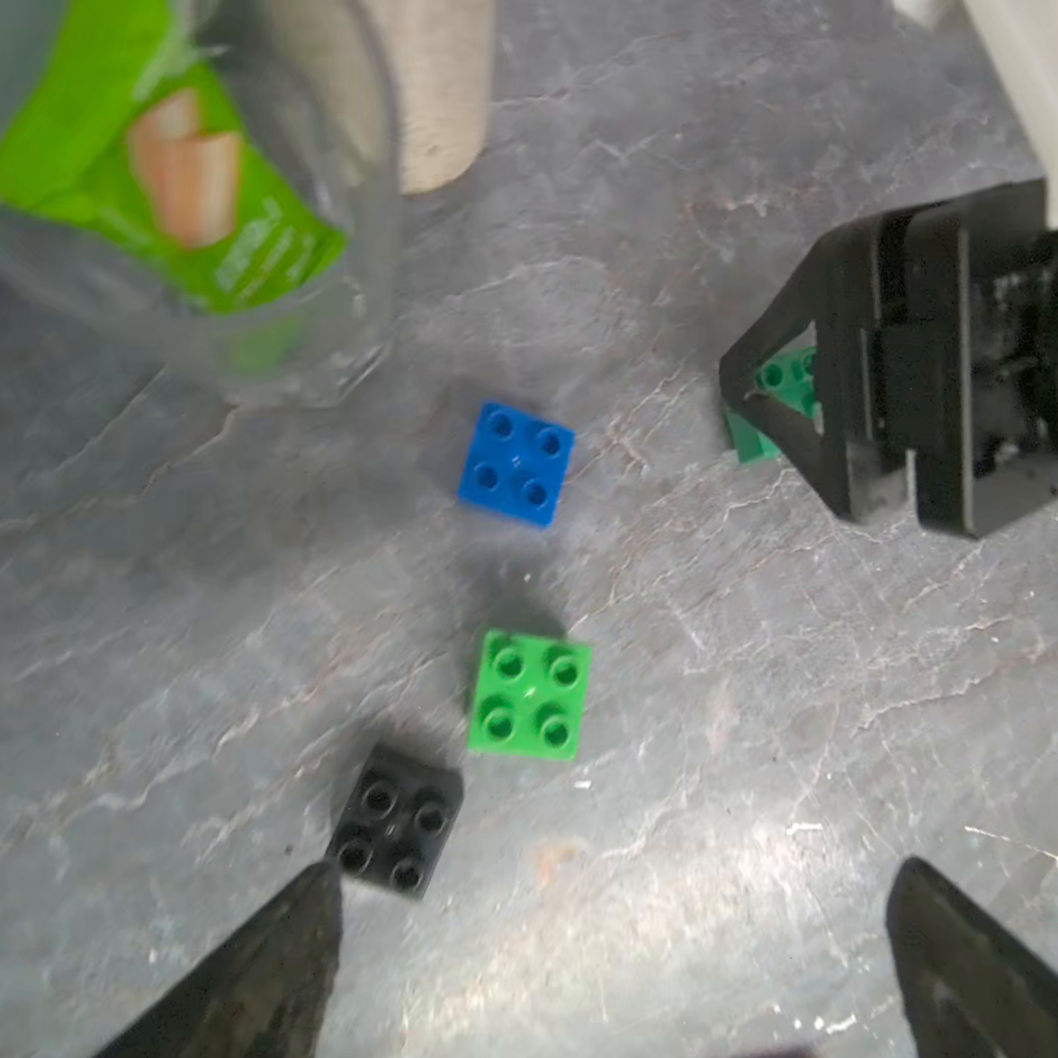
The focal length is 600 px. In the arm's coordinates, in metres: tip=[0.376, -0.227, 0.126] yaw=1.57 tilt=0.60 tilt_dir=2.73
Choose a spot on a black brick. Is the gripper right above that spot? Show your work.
Black brick: at (398, 820)
Where the gripper would land: (537, 757)
Gap right in the image: about -0.039 m
Gap up in the image: about -0.020 m
Image right, in the arm's axes = (cos(yaw), sin(yaw)) = (cos(1.57), sin(1.57)) = (0.001, 1.000)
Image up, in the arm's axes = (-sin(yaw), cos(yaw)) = (-1.000, 0.001)
Move = gap right * image right + gap up * image up = -0.039 * (0.001, 1.000) + (-0.020) * (-1.000, 0.001) = (0.020, -0.039) m
Target = tip + move = (0.376, -0.227) + (0.020, -0.039) = (0.396, -0.266) m
Distance to move = sqrt(0.020^2 + (-0.039)^2) = 0.044 m
Lined up (within 0.02 m)? 0.044 >= 0.02, so no
